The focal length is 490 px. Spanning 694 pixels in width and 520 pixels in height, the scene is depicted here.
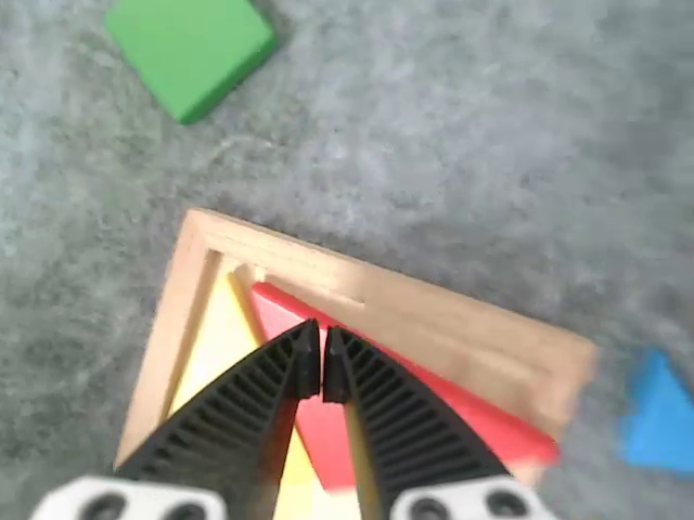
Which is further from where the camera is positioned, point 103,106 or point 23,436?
point 23,436

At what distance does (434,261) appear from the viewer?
0.14 metres

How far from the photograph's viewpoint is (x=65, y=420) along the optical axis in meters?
0.16

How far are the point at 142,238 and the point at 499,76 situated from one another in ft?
0.38

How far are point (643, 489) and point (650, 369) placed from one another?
4.1 cm

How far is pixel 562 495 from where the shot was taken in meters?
0.15

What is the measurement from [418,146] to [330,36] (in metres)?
0.04

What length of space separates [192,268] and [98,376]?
0.178 feet

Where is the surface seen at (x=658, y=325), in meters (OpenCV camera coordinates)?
(0.085, 0.018, 0.138)

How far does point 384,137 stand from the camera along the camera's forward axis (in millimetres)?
138

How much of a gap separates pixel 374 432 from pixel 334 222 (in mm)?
69

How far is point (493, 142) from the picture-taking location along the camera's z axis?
13.6 centimetres

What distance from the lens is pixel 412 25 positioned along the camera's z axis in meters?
0.13

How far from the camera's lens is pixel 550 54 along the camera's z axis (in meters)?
0.13

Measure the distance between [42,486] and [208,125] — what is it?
0.452ft

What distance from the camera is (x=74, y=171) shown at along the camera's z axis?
0.15 m

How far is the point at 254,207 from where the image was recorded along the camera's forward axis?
0.14 m

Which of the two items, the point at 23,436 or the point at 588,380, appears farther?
the point at 23,436

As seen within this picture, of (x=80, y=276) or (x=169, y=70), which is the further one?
(x=80, y=276)

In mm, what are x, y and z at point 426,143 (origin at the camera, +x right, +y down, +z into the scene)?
(19, -33, 137)

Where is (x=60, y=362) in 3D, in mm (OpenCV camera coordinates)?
(-97, 33, 160)
